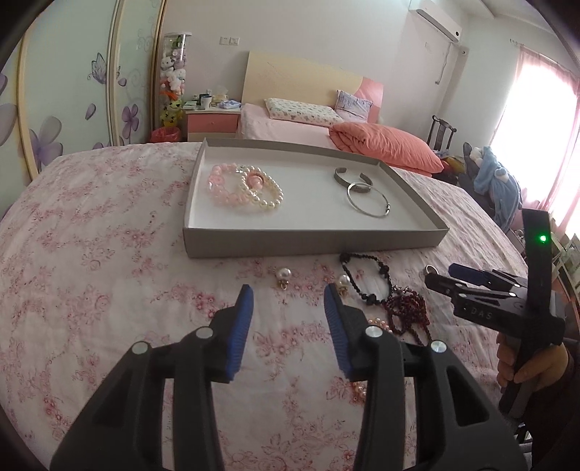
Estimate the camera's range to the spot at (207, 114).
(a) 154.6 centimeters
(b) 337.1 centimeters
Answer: a
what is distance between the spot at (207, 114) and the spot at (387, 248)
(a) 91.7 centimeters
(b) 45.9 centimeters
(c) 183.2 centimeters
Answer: c
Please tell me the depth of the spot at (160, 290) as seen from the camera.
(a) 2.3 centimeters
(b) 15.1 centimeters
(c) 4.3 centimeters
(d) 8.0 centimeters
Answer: b
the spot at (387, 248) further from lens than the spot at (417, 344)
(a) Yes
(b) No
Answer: a
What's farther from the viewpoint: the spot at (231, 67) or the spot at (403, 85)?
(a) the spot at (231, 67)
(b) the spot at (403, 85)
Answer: b
